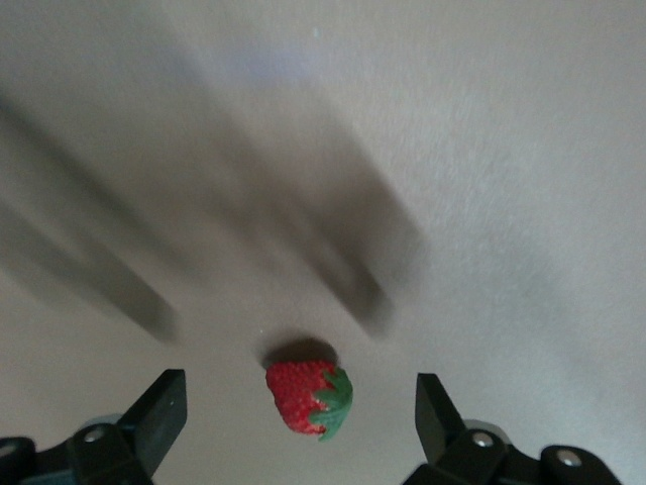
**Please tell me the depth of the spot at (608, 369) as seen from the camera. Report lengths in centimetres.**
18.8 centimetres

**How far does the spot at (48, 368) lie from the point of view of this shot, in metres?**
0.175 metres

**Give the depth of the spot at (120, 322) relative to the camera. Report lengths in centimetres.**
16.5 centimetres

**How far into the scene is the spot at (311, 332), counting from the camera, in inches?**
6.7 inches

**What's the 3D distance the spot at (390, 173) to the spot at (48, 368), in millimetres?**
172 millimetres

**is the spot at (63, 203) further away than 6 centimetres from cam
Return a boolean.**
True

